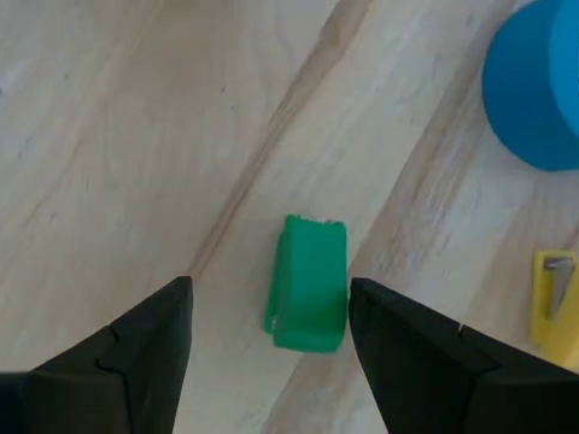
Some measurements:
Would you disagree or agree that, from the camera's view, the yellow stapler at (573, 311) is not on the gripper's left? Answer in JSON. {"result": "agree"}
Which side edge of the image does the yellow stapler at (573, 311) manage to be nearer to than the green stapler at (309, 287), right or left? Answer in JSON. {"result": "right"}
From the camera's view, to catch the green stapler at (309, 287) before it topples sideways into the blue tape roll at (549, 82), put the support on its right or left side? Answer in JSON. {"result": "right"}
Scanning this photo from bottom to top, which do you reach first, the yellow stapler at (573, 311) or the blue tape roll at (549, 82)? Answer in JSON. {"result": "the yellow stapler"}
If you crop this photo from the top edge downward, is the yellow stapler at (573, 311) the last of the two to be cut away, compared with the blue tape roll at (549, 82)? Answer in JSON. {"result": "yes"}
